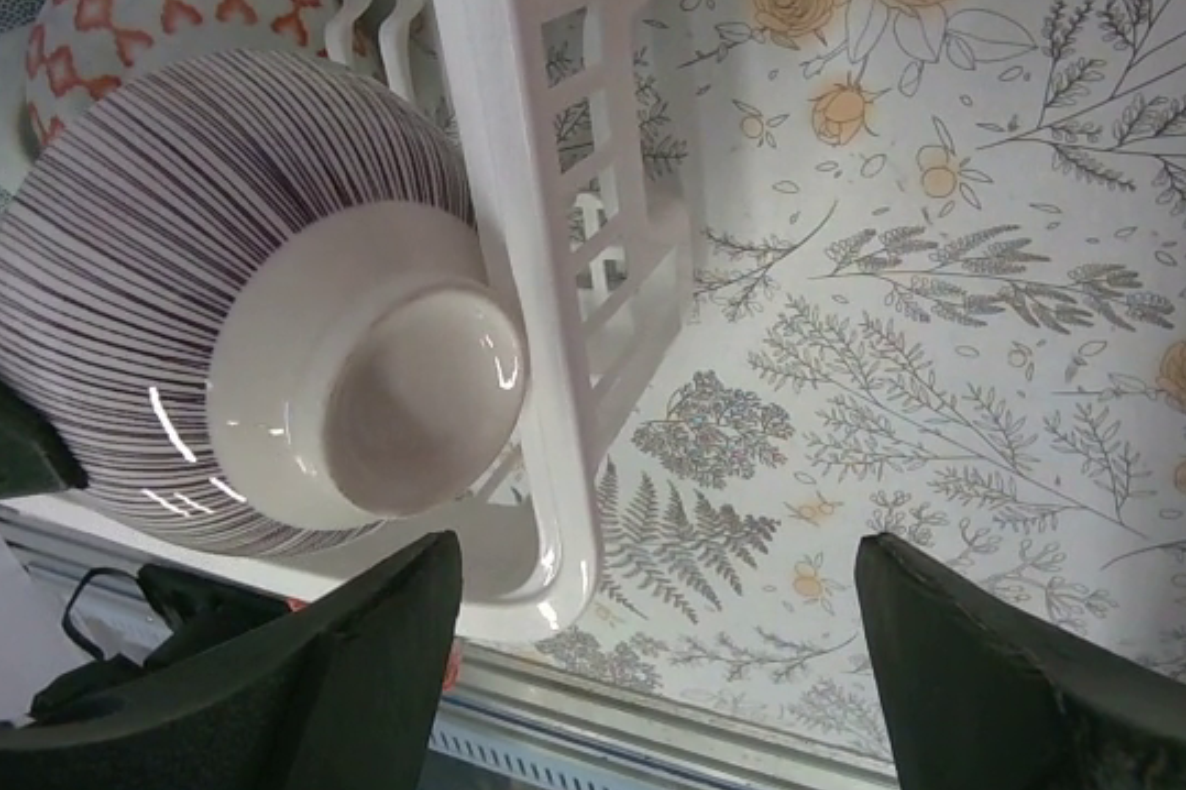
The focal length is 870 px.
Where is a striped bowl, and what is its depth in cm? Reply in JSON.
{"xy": [201, 166], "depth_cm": 14.8}
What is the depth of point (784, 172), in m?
0.295
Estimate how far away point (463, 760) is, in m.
0.620
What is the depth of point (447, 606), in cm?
13.6
